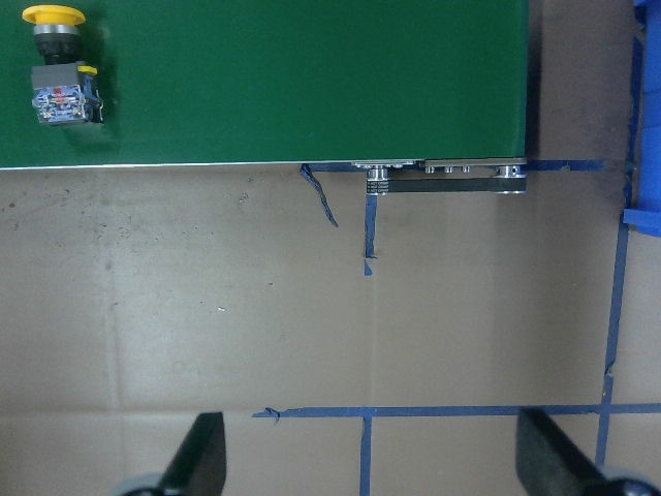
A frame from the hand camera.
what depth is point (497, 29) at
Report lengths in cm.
about 35.8 cm
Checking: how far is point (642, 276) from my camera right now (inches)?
about 18.0 in
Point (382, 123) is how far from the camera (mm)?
about 365 mm
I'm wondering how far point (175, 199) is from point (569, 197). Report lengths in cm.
about 36.4 cm
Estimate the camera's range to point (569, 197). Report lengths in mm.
about 445 mm
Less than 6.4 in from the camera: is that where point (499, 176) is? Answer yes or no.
no
